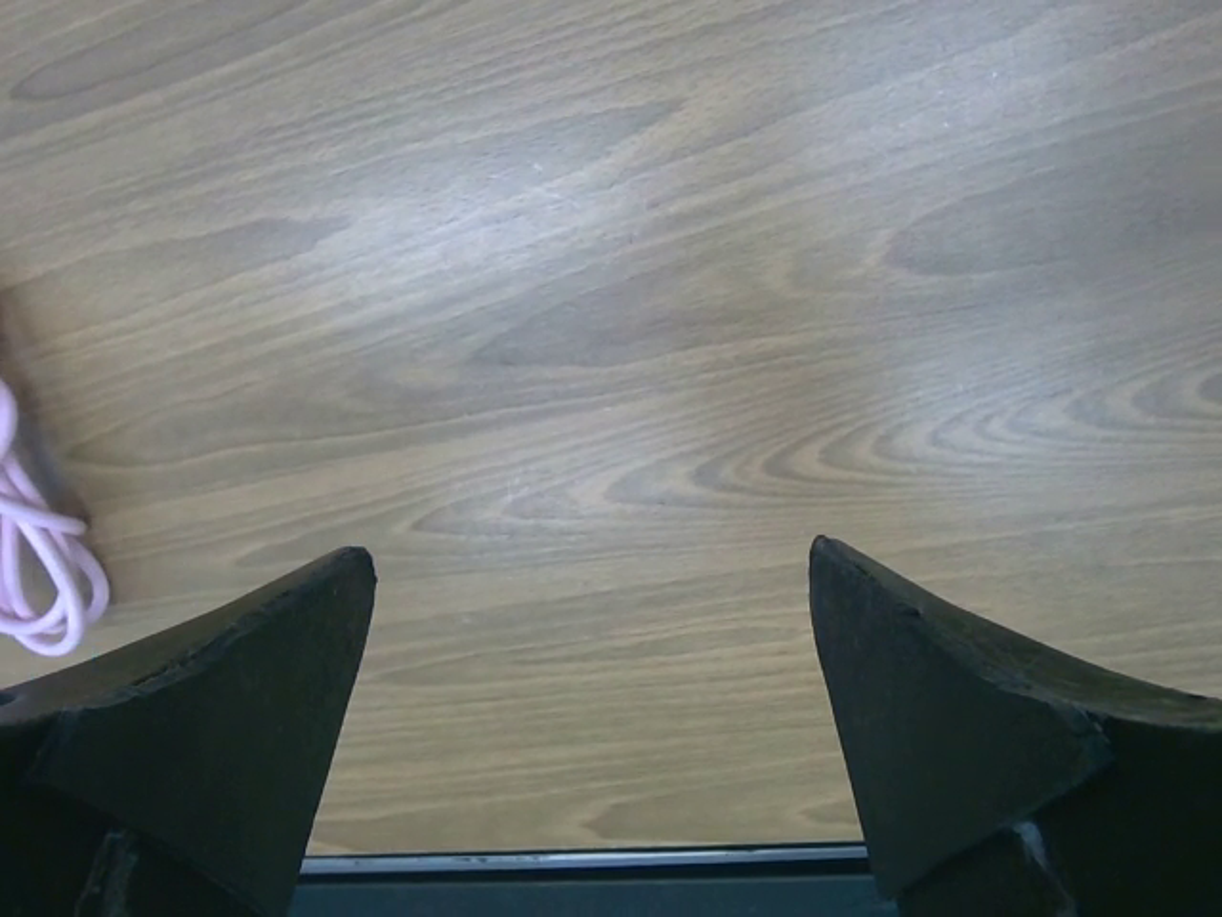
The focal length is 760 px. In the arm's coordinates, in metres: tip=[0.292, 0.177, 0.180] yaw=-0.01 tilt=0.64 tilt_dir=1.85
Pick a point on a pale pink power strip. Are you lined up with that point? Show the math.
Pale pink power strip: pixel (44, 535)
Spot straight below the gripper: (685, 413)
Error right in the image ≈ -0.293 m
Error up in the image ≈ -0.060 m
Image right, in the arm's axes = (cos(yaw), sin(yaw)) = (cos(-0.01), sin(-0.01)) = (1.000, -0.010)
Image up, in the arm's axes = (-sin(yaw), cos(yaw)) = (0.010, 1.000)
Move = error right × image right + error up × image up = -0.293 × (1.000, -0.010) + (-0.060) × (0.010, 1.000) = (-0.294, -0.057) m
Target = tip + move = (0.292, 0.177) + (-0.294, -0.057) = (-0.002, 0.120) m
Distance to move = √((-0.294)² + (-0.057)²) = 0.299 m
Lined up (within 0.02 m)? 0.299 ≥ 0.02, so no
